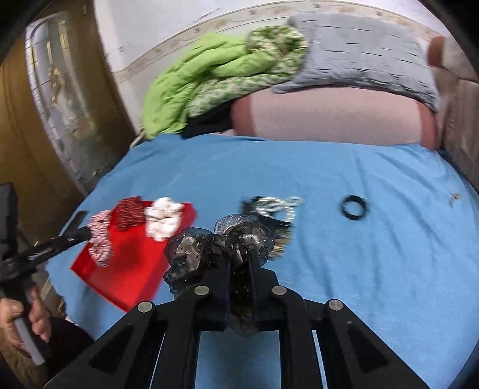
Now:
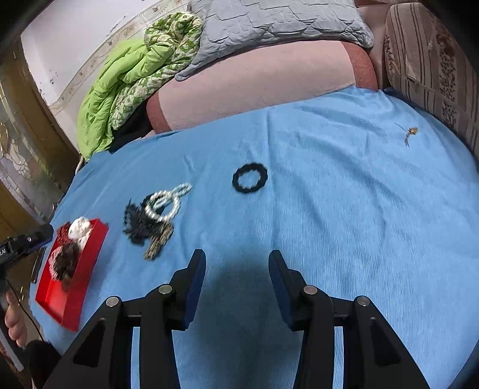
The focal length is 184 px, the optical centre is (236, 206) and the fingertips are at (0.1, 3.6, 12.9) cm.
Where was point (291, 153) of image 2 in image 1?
[380, 194]
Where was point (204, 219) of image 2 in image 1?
[319, 233]
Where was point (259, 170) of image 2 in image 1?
[361, 203]
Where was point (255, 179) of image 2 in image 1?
[359, 210]
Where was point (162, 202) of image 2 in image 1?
[275, 208]
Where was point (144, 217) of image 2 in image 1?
[256, 217]
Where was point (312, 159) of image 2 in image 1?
[393, 203]
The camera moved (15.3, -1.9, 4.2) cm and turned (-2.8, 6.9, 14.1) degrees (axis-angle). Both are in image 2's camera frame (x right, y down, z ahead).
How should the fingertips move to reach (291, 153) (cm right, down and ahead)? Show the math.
Match in image 1: (380, 194)
Lens distortion: too large to triangulate
Depth by eye ≈ 28.0 cm
Right of the camera ≈ 9.0 cm
Down from the camera ≈ -8.5 cm
From the fingertips = (right, down, depth) − fingertips = (9.0, -8.5, 28.0) − (0.1, 3.6, 12.9) = (8.9, -12.1, 15.1) cm
If I closed now, would that point be between the fingertips? no
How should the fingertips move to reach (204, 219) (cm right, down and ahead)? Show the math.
Match in image 1: (319, 233)
Lens distortion: too large to triangulate
Depth by eye ≈ 25.2 cm
Right of the camera = (x − centre x) × depth / focal length = (204 − 236) × 25.2 / 184 = -4.4 cm
Down from the camera = (y − centre y) × depth / focal length = (219 − 206) × 25.2 / 184 = 1.8 cm
From the fingertips = (right, down, depth) − fingertips = (-4.4, 1.8, 25.2) − (0.1, 3.6, 12.9) = (-4.5, -1.8, 12.3) cm
If I closed now, would that point be between the fingertips? no
